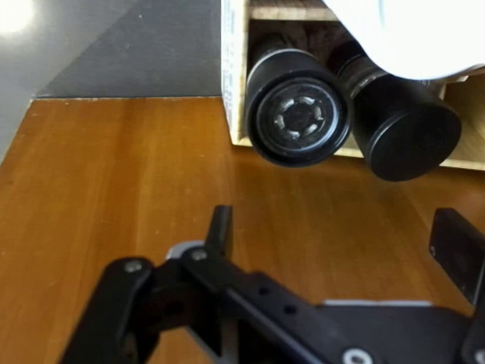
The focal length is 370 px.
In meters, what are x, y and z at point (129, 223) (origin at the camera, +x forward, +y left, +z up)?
(0.236, 0.070, -0.026)

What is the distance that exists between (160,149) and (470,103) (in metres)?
0.271

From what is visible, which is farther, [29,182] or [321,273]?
[29,182]

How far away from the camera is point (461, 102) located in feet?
1.072

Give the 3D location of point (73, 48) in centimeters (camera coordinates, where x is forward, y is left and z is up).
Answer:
(31.3, 13.8, 10.9)

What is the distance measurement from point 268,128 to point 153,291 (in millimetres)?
131

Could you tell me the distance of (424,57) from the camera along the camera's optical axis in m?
0.128

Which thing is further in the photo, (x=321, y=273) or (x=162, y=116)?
(x=162, y=116)

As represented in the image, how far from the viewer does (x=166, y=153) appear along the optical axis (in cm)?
29.2

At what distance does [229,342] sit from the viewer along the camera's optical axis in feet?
0.324

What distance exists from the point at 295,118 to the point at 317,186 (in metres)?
0.074

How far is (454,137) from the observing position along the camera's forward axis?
220mm

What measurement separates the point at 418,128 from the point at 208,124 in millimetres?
175

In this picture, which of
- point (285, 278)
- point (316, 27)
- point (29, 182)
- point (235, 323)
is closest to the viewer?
point (235, 323)

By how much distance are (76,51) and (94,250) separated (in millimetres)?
182

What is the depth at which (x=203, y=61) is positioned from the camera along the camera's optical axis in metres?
0.335

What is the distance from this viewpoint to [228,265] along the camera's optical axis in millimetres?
108

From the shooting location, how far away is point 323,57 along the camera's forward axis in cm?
30.6

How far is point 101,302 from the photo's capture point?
3.69 inches

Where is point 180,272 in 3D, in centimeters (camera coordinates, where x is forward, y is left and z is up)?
(11.3, 1.9, -2.7)

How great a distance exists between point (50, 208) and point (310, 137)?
16.9cm

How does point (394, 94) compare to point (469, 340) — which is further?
point (394, 94)

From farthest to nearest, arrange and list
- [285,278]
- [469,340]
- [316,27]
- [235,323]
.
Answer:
[316,27] > [285,278] > [235,323] > [469,340]
